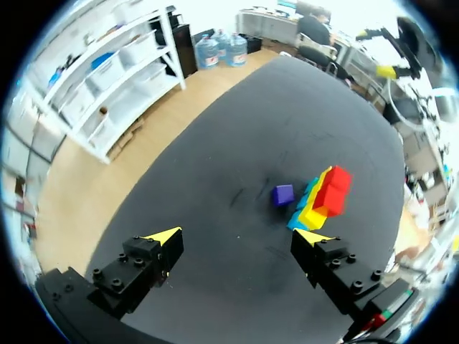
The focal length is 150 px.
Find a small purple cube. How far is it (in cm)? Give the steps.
Location: (282, 193)
Edge pixels: (281, 185), (284, 204)
Size in the image = sqrt((284 - 281)^2 + (204 - 185)^2) = 19 px
Real size: about 3.3 cm
Depth = focal length * real size / size in the image = 150 * 3.3 / 19 = 26.1 cm
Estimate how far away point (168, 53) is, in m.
0.92
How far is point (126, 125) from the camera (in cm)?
101.7
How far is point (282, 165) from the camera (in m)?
0.30
